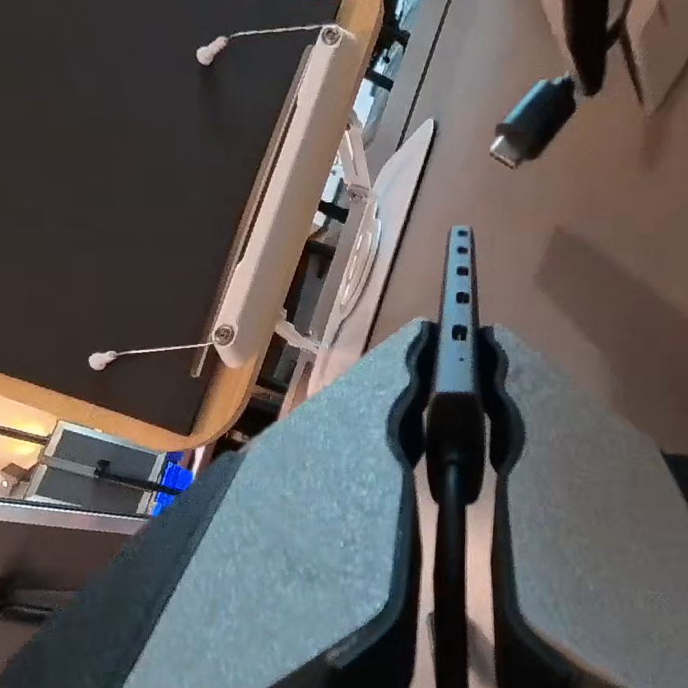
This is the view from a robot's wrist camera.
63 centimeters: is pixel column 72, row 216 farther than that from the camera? no
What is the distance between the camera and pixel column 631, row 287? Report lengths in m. Roughly 0.180 meters.
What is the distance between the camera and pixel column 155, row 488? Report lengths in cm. 208.1 centimeters.
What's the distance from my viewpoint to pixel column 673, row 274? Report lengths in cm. I'd say 16.3 centimeters.
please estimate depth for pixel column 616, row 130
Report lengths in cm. Pixel column 616, row 130 sits about 22.1 centimeters away.
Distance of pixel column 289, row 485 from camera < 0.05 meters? no
